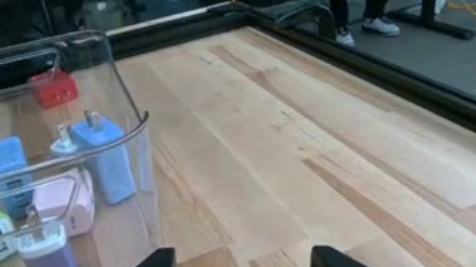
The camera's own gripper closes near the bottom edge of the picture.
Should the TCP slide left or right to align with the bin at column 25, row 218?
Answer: Going by the photo, left.
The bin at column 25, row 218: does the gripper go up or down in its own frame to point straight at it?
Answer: You'd move down.
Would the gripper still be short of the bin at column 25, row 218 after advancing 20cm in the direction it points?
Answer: No.
